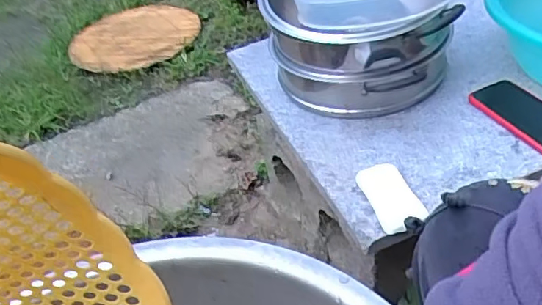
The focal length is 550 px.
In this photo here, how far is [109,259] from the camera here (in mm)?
454

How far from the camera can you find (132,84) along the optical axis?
1.653 metres

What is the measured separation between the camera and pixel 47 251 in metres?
0.433

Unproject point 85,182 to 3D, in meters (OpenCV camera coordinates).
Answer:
(-0.443, 0.071, 1.309)

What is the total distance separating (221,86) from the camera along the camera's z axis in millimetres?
1561

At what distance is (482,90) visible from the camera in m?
0.840

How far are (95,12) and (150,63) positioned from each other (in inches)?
24.69

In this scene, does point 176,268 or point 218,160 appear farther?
point 218,160

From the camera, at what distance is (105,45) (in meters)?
1.867

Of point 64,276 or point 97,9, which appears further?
point 97,9

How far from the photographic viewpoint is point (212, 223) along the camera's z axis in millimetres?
1139

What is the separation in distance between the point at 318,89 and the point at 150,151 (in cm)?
65.1

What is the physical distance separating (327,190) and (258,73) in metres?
0.338

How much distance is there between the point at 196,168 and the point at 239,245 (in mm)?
731

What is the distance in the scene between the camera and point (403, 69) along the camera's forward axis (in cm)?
78.9

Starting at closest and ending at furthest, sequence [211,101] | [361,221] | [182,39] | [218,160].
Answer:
[361,221] → [218,160] → [211,101] → [182,39]

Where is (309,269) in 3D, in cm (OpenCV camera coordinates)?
(3.8, 11.6, 54.5)

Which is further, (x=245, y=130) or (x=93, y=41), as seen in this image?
(x=93, y=41)

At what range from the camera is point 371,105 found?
831 millimetres

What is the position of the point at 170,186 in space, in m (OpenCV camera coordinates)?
(-0.227, 0.077, 1.234)

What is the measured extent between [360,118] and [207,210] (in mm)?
459

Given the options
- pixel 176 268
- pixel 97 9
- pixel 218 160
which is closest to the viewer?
pixel 176 268

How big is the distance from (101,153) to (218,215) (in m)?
0.413
